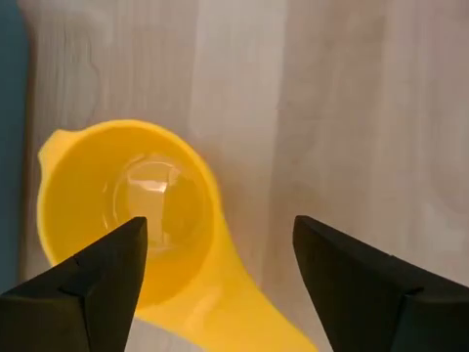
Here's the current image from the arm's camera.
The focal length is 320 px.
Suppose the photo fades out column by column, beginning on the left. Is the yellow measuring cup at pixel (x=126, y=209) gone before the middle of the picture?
yes
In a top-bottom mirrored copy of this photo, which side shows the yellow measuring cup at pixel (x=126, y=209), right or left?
left
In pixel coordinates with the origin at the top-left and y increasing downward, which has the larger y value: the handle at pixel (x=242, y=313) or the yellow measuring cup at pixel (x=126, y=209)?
the handle
